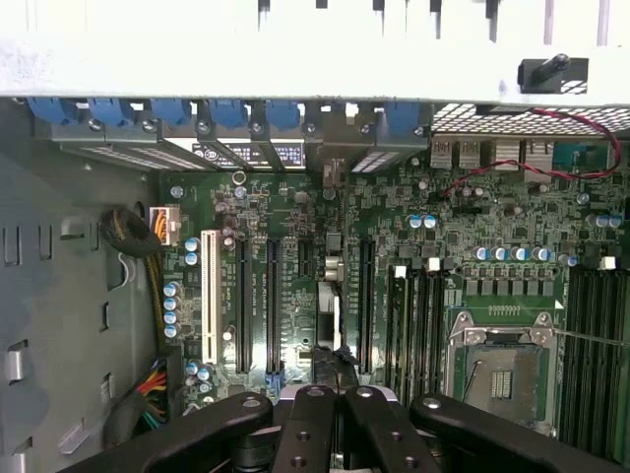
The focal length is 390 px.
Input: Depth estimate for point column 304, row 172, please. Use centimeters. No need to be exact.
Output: 25
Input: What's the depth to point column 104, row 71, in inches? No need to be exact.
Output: 4
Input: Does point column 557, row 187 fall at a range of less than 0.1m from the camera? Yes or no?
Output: No.
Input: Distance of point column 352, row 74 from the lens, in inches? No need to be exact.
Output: 4
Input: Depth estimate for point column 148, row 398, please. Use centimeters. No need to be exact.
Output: 23
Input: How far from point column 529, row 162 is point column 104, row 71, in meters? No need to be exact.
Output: 0.22
